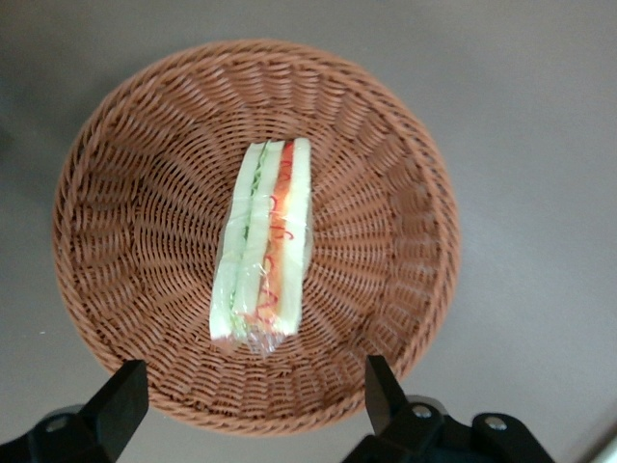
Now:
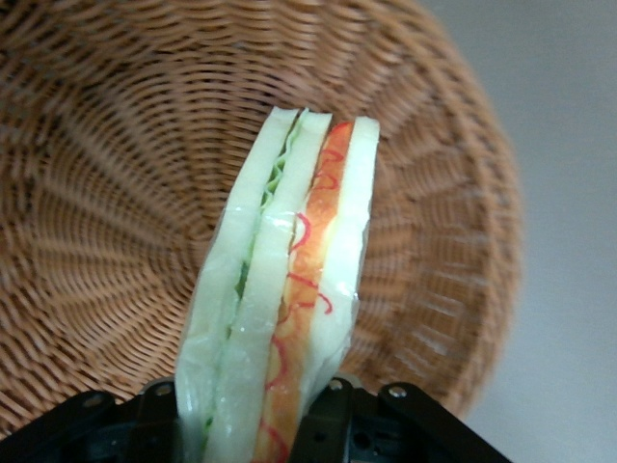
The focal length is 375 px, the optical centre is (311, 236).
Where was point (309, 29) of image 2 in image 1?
[286, 87]
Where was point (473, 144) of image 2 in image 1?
[402, 129]
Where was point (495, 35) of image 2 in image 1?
[406, 55]
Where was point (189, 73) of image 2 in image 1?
[218, 130]
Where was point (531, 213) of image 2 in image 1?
[467, 165]
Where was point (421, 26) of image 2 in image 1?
[350, 71]
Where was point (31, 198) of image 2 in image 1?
[133, 235]
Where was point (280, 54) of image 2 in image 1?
[271, 105]
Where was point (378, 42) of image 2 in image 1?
[328, 85]
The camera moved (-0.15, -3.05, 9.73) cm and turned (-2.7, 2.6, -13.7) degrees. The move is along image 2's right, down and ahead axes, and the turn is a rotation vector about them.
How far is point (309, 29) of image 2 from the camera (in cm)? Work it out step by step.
Same point in image 1: (286, 87)
Lens distortion: small
Without the rotation = (286, 87) rotated by (2.7, -2.6, 13.7) degrees = (307, 62)
Disparity in y = 62 - 29 = 33 px
Pixels from centre = 62 - 236 = -174 px
Depth = (focal length · move down - pixels from centre · move ahead) / disparity = (375 · (-3.05) - (-174) · 9.73) / 33 = (-1143.75 - (-1693.02)) / 33 = 549.27 / 33 = 16.6 cm
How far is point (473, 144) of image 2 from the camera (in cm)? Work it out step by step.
Same point in image 1: (402, 129)
Lens distortion: small
Without the rotation = (402, 129) rotated by (2.7, -2.6, 13.7) degrees = (410, 134)
Disparity in x = 410 - 473 = -63 px
Pixels from centre = 410 - 311 = 99 px
Depth = (focal length · move right - pixels from centre · move ahead) / disparity = (375 · (-0.15) - 99 · 9.73) / (-63) = (-56.25 - 963.27) / (-63) = -1019.52 / (-63) = 16.2 cm
